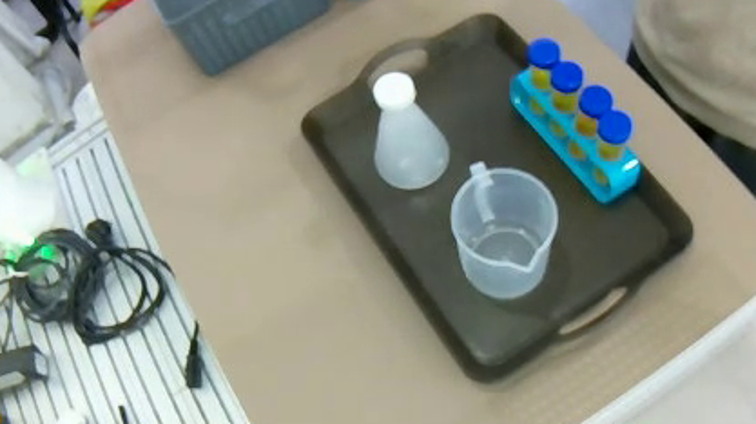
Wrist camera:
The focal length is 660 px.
Measure the width of the flask near (x=407, y=133) from the image.
(A) 4 cm
(B) 6 cm
Answer: B
depth of the flask near (x=407, y=133)
(A) 98 cm
(B) 66 cm
Answer: B
